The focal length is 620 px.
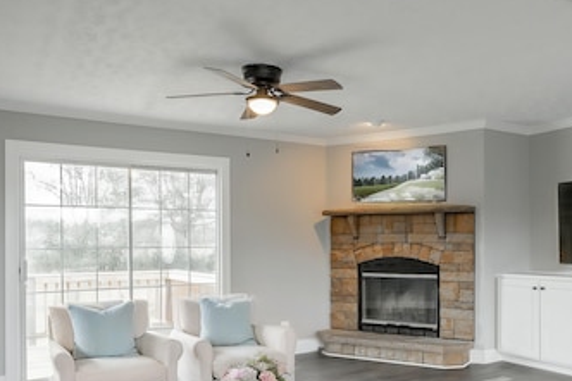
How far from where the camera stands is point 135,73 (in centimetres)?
487

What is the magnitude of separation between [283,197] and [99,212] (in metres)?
2.03

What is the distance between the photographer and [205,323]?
16.7 ft

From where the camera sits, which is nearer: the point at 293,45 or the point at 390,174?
the point at 293,45

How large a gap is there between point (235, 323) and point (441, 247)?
8.55 feet

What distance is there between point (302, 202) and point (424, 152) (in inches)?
61.7

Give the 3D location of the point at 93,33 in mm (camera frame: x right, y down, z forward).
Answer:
(-1136, -927, 4038)

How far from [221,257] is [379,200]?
6.25ft

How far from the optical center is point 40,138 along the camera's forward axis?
239 inches

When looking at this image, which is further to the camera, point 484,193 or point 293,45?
point 484,193

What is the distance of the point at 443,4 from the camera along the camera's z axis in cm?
341

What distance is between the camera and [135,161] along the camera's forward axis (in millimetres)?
6492

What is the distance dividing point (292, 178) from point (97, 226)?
7.33 ft

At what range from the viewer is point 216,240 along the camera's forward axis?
6911mm

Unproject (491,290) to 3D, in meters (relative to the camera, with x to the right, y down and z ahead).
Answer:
(2.20, 1.06, 6.34)

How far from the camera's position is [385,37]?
3.97m

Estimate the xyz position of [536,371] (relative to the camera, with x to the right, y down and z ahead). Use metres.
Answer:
(2.48, 1.78, 5.73)

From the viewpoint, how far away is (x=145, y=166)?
21.6 ft

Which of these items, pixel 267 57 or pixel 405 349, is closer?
pixel 267 57

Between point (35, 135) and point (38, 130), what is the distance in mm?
58

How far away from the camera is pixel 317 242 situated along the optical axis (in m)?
7.47
